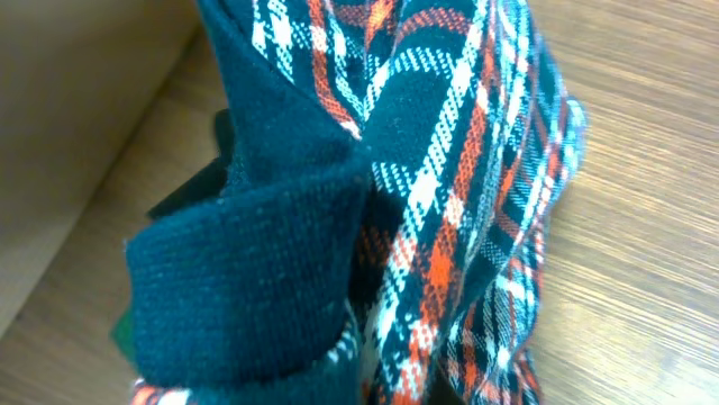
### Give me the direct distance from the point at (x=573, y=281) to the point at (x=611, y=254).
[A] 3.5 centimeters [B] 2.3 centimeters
A

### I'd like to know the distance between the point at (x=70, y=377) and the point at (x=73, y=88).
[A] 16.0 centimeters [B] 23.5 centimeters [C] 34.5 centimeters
B

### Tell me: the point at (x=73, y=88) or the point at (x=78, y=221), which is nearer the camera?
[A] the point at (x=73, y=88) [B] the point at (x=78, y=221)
A

